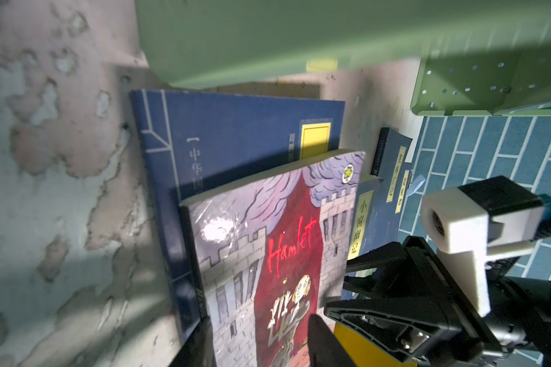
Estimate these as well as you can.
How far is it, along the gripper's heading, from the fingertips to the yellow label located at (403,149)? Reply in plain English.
In the gripper's forward direction, the gap from the tips to the yellow label located at (403,149) measures 297 millimetres.

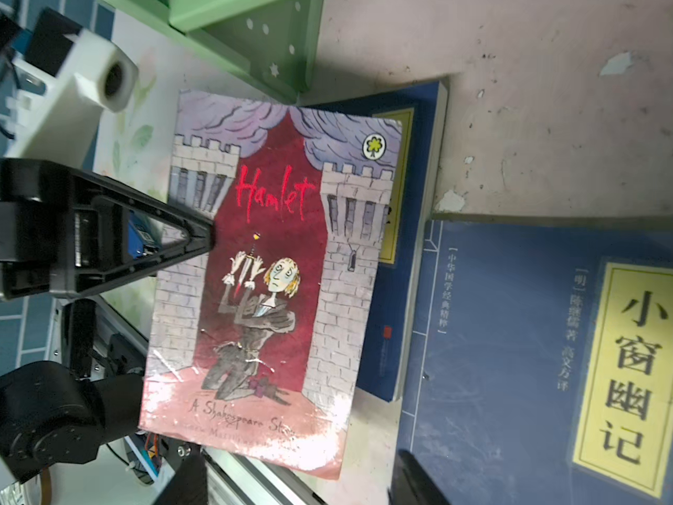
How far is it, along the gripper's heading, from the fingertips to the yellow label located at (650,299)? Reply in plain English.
In the gripper's forward direction, the gap from the tips to the yellow label located at (650,299) measures 70 millimetres.

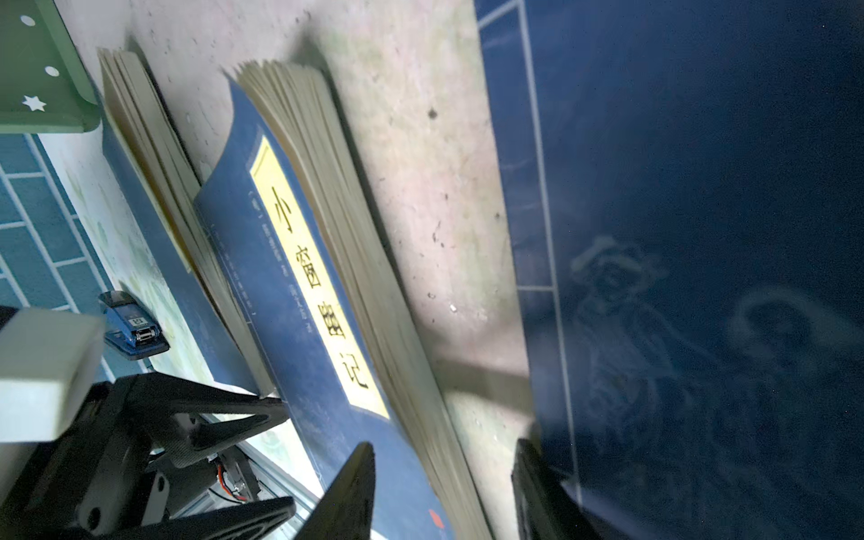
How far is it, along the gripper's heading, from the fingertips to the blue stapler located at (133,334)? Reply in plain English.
In the gripper's forward direction, the gap from the tips to the blue stapler located at (133,334) measures 234 millimetres.

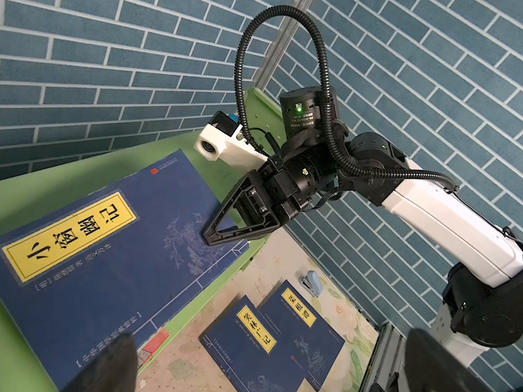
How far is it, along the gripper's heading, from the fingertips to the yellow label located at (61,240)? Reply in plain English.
In the gripper's forward direction, the gap from the tips to the yellow label located at (61,240) measures 136 millimetres.

